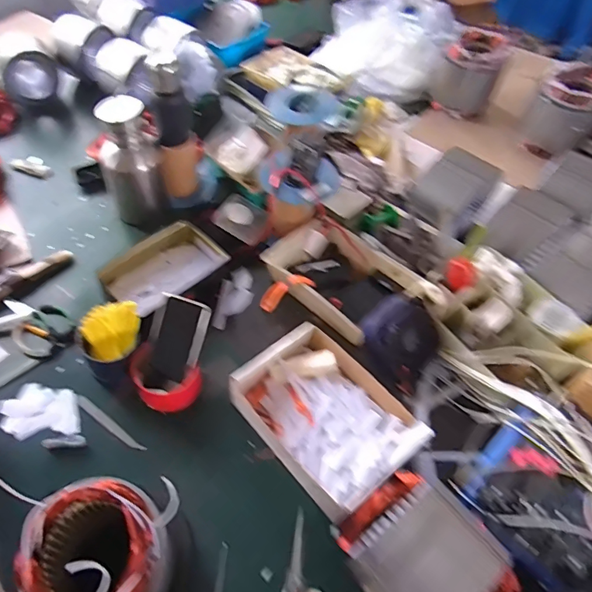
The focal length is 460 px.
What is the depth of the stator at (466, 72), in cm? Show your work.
Endpoints: (493, 30), (453, 115)
True span: about 24.7 cm
Span in the image = sqrt((493 - 453)^2 + (115 - 30)^2) = 94 px
Distance = focal length * true span / span in the image = 460 * 24.7 / 94 = 120.9 cm
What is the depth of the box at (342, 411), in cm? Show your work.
Endpoints: (265, 349), (385, 480)
True span: about 26.8 cm
Span in the image = sqrt((385 - 265)^2 + (480 - 349)^2) = 178 px
Distance = focal length * true span / span in the image = 460 * 26.8 / 178 = 69.3 cm
